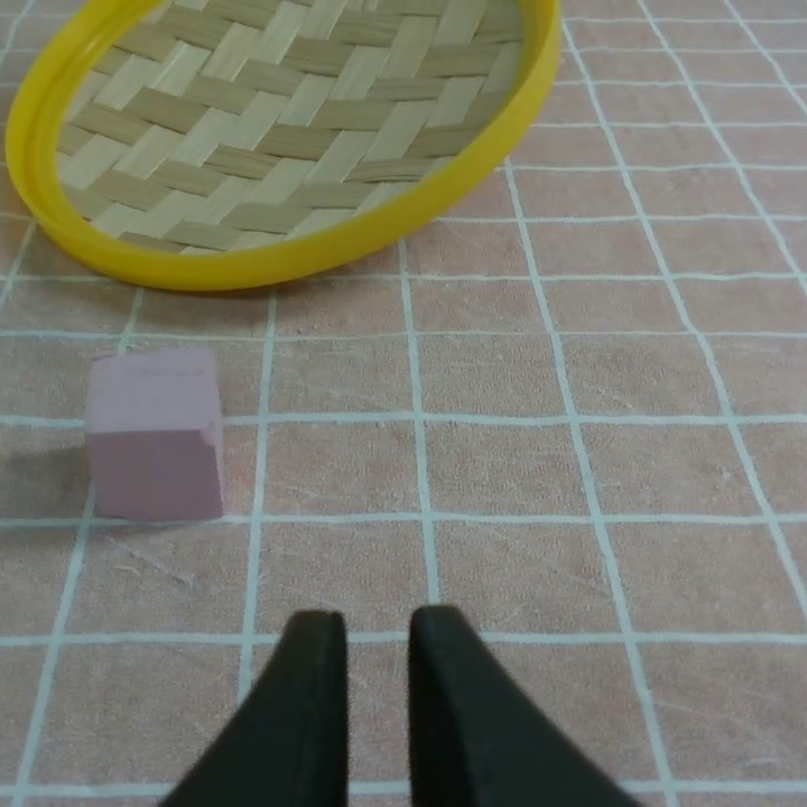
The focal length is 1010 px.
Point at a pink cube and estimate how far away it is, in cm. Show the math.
Location: (155, 401)
Opposite edges: (150, 352), (158, 520)
Size in pixels = sqrt((158 - 150)**2 + (520 - 352)**2) = 168 px
Physical size ~ 4.7 cm
Depth = focal length * physical size / size in pixels = 1010 * 4.7 / 168 = 28.3 cm
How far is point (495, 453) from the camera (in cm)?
30.7
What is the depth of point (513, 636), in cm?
25.8
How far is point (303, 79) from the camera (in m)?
0.439
